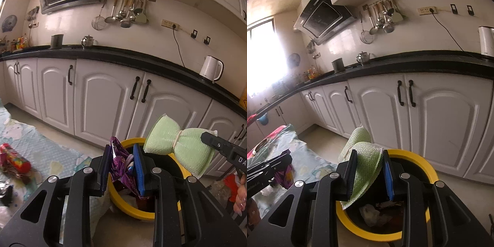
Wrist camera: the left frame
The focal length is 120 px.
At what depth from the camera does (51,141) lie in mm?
247

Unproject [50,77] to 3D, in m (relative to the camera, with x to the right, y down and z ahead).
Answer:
(-0.519, -0.323, 0.667)

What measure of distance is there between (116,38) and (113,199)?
3.964 ft

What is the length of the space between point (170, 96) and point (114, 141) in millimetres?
528

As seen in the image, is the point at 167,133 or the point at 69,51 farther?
the point at 69,51

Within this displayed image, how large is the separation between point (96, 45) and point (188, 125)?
110.1 centimetres

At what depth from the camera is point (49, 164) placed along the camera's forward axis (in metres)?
0.197

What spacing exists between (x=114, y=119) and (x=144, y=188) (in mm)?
661

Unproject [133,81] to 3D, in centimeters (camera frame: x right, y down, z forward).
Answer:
(5.4, -21.4, 56.5)

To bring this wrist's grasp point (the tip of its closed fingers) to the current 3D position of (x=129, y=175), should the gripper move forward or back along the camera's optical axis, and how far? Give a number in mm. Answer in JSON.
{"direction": "back", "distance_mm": 33}

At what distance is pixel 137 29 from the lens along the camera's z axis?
825 mm

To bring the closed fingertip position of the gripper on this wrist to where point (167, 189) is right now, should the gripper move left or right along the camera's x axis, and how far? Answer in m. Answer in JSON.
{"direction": "right", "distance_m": 0.030}

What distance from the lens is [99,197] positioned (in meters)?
0.180

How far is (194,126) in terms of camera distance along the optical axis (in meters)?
0.601

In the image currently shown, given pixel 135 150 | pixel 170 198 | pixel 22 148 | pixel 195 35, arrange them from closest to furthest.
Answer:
pixel 170 198 < pixel 135 150 < pixel 22 148 < pixel 195 35

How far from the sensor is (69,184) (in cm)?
6.7

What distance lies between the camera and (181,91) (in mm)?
524

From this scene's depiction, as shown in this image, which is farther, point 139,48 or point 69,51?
point 139,48

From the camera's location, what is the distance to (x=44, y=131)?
951 millimetres

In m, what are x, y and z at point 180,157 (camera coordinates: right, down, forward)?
(0.095, 0.058, 0.176)

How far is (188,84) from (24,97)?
1.381 m

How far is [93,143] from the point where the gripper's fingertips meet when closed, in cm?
86.2

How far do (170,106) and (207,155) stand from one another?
1.546 feet

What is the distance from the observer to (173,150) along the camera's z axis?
191 millimetres

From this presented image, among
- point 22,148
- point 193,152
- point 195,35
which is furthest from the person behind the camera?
point 195,35

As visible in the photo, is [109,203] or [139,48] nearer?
[109,203]

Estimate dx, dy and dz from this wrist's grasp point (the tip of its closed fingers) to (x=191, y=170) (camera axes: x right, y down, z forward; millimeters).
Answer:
(115, 44, 26)
